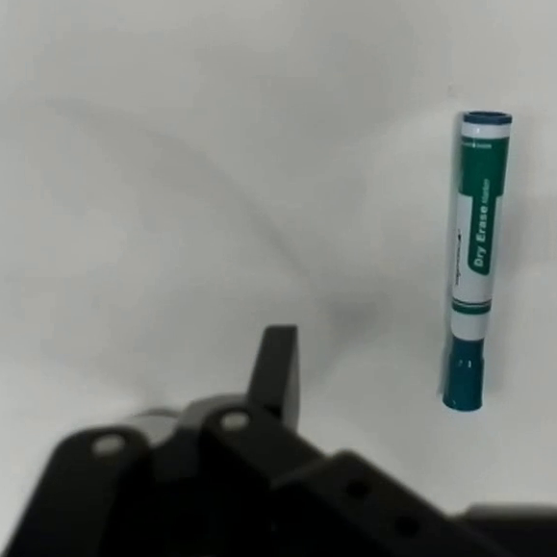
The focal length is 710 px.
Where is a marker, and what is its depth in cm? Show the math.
Location: (479, 250)
Opposite edges: (454, 410), (485, 111)
Size in pixels = √((485 − 454)² + (410 − 111)²) = 301 px
Real size ≈ 13.0 cm
Distance from the camera = focal length × real size / size in pixels = 710 × 13.0 / 301 = 30.7 cm
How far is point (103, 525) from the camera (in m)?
0.091
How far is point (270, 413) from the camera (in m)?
0.125
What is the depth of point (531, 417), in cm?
33.1
